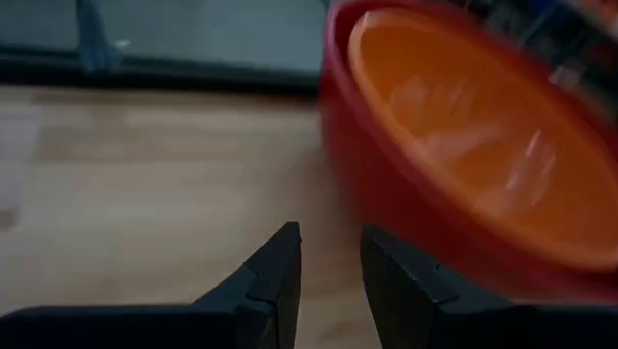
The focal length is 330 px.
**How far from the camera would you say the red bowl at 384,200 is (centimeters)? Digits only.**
18.4

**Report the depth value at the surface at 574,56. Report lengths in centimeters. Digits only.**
237.0

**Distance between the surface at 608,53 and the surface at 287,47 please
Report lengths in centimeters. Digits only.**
303.9

